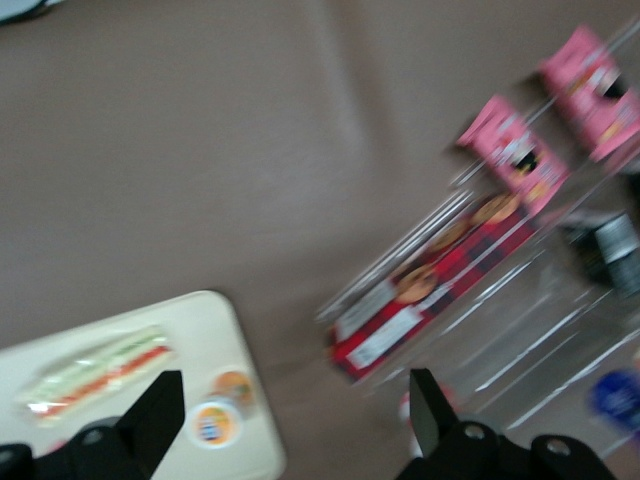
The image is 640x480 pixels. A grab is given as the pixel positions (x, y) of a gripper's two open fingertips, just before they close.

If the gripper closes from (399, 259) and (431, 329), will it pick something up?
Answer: Yes

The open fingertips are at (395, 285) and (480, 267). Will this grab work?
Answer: No

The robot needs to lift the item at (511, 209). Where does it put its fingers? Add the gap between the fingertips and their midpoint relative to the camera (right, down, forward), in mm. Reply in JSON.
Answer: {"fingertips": [[406, 247], [453, 318]], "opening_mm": 89, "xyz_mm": [109, 44, 395]}

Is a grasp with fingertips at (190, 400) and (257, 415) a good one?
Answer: Yes

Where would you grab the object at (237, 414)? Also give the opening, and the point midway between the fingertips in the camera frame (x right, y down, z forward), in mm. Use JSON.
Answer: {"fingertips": [[194, 395], [252, 425]], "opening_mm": 75, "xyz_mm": [-116, 194, 438]}

